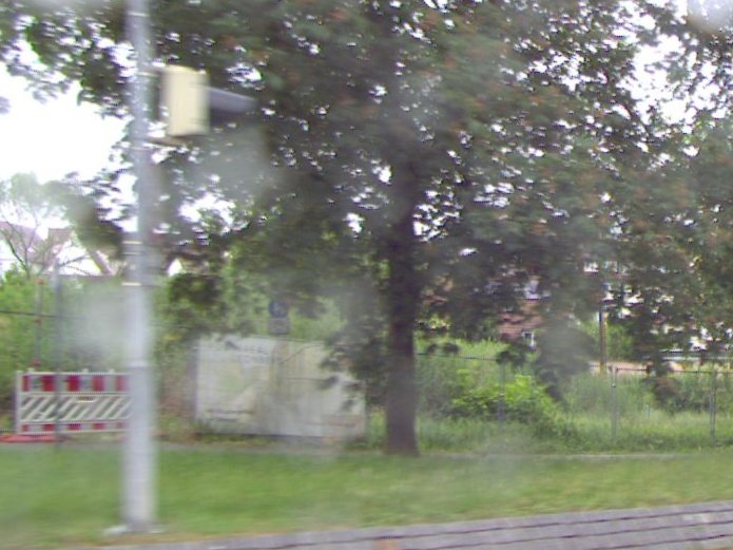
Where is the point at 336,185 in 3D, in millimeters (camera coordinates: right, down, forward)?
(-260, -863, 10821)

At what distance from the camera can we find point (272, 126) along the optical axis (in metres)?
9.91

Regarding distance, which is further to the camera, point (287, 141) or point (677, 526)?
point (287, 141)

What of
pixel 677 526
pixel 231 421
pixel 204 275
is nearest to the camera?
pixel 677 526

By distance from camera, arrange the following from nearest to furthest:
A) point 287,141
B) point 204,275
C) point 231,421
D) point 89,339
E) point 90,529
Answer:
point 90,529
point 287,141
point 204,275
point 231,421
point 89,339

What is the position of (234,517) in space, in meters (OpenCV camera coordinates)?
(-0.81, 1.47, 6.64)

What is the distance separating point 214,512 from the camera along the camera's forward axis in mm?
6842

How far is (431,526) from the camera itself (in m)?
6.76

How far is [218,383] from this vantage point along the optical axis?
766 inches

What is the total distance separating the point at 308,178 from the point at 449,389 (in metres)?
15.4

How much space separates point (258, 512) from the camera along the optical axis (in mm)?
6987

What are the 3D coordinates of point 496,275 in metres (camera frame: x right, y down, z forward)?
(1.43, 0.00, 11.28)

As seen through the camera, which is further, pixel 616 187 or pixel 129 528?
pixel 616 187

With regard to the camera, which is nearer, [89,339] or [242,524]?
[242,524]

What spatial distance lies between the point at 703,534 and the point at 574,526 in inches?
41.3

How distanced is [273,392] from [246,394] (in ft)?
1.79

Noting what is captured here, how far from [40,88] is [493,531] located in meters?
10.5

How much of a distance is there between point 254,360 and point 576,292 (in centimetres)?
936

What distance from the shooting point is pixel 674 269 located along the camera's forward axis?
11.0 m

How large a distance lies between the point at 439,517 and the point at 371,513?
46 cm

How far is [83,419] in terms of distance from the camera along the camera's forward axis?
17761mm

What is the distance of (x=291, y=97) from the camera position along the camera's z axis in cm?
916

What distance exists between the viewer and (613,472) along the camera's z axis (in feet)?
28.5
